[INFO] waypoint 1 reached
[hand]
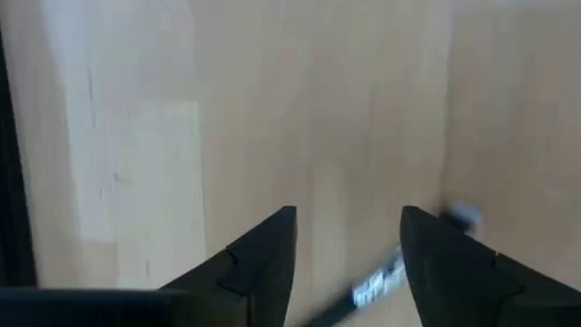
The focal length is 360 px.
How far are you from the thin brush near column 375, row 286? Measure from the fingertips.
3.3 cm.

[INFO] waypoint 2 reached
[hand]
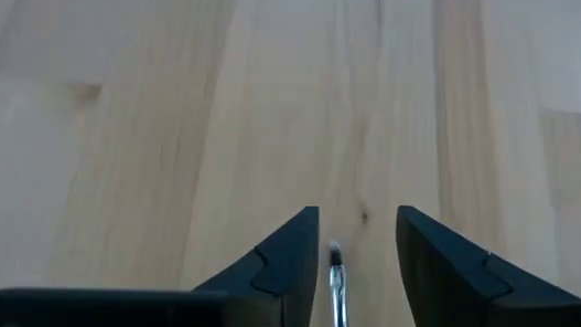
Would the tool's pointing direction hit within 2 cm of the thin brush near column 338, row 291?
No.

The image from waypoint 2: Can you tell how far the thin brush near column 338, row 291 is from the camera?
12.5 cm.

